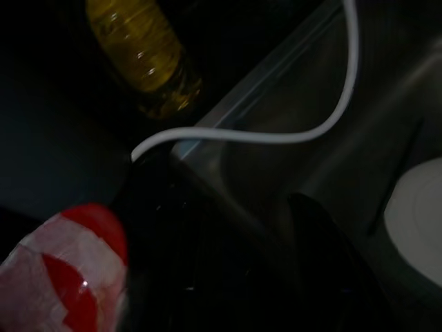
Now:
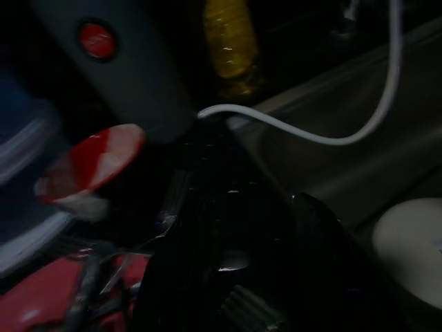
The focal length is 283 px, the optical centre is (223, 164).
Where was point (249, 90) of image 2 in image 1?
[187, 101]
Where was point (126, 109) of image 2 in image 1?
[15, 194]
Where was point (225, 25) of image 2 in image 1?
[126, 23]
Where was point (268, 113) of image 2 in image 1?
[220, 125]
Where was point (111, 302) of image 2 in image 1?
out of view
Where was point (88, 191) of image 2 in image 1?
out of view
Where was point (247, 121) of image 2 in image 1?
[199, 142]
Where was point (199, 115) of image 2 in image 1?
[133, 158]
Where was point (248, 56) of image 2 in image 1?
[171, 56]
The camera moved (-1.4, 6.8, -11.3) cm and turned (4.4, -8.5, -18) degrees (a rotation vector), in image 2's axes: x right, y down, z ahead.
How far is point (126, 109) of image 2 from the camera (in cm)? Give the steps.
Match in image 1: (15, 194)
Lens distortion: small
Without the rotation = (15, 194) rotated by (-4.4, 8.5, 18) degrees = (70, 158)
Shift in x = 70 − 126 = -56 px
Pixels from centre = 70 − 223 = -153 px
Depth = (focal length × move right − pixels from centre × move ahead) ÷ shift = (283 × (-1.4) − (-153) × (-11.3)) ÷ (-56) = (-396.2 − 1728.9) ÷ (-56) = -2125.1 ÷ (-56) = 37.9 cm
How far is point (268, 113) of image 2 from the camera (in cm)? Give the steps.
Match in image 1: (220, 125)
Lens distortion: small
Without the rotation = (220, 125) rotated by (-4.4, 8.5, 18) degrees = (270, 154)
Shift in y = 154 − 113 = 41 px
Pixels from centre = 154 − 164 = -10 px
Depth = (focal length × move down − pixels from centre × move ahead) ÷ shift = (283 × 6.8 − (-10) × (-11.3)) ÷ 41 = (1924.4 − 113) ÷ 41 = 1811.4 ÷ 41 = 44.2 cm
